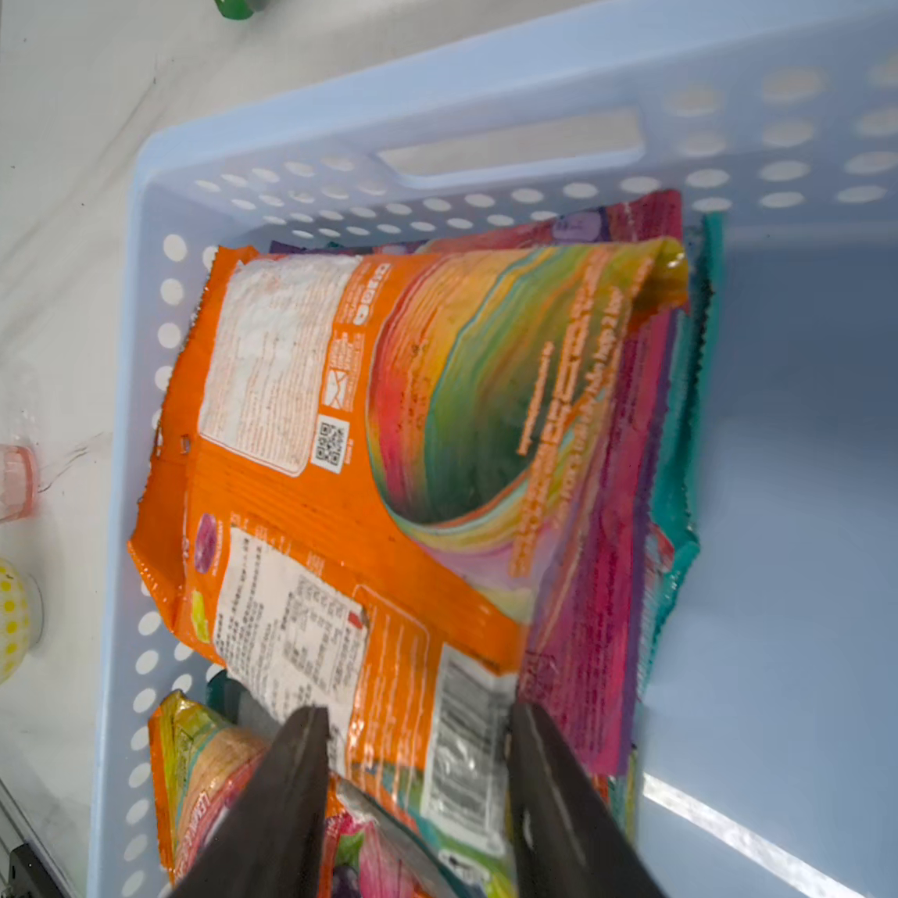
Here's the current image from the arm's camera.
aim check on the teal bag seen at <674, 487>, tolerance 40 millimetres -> no
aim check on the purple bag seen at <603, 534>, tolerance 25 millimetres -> no
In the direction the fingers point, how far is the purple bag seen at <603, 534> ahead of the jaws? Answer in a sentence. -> In the pointing direction, the distance still to close between the jaws and the purple bag seen at <603, 534> is 2.9 centimetres.
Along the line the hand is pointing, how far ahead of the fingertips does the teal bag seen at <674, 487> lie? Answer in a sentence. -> The teal bag seen at <674, 487> lies ahead of the gripper tips, along the gripper axis, by 5.5 centimetres.
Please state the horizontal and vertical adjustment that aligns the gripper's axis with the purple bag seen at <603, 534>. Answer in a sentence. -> Aligning the claw with the purple bag seen at <603, 534> in the gripper's own frame takes 3.9 centimetres right and 2.0 centimetres up.
